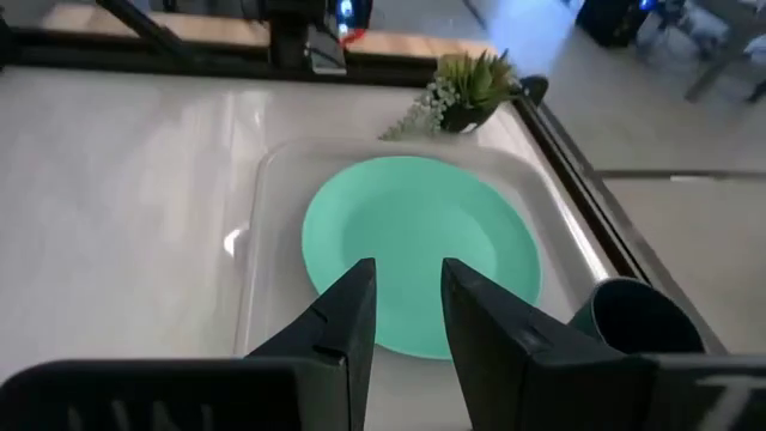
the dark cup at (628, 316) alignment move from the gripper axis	0.187 m to the right, 0.129 m down
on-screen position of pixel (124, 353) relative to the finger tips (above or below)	below
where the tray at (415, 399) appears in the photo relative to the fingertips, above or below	below
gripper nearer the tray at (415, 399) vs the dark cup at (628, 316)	the tray
